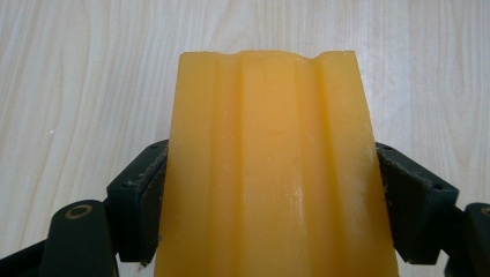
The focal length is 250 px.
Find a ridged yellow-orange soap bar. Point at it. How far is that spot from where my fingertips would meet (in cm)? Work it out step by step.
Where the fingertips would meet: at (267, 152), depth ≈ 11.2 cm
Ridged yellow-orange soap bar: at (274, 210), depth ≈ 7.4 cm
Ahead = object depth − fingertip depth = 7.4 − 11.2 = -3.8 cm
Right of the fingertips ≈ -0.2 cm
Down from the fingertips ≈ 1.5 cm
Total distance = √(ahead² + right² + down²) = √((-3.8)² + (-0.2)² + 1.5²) = 4.1 cm
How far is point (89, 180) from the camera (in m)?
0.179
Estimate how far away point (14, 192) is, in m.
0.179
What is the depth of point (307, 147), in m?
0.080
